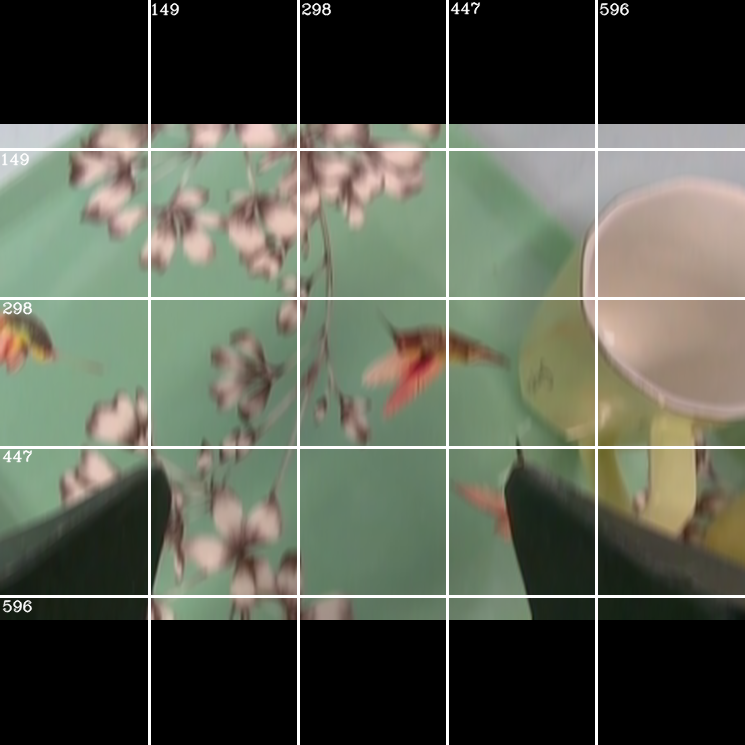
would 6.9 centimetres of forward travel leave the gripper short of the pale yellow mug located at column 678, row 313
yes
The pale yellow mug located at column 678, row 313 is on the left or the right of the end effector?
right
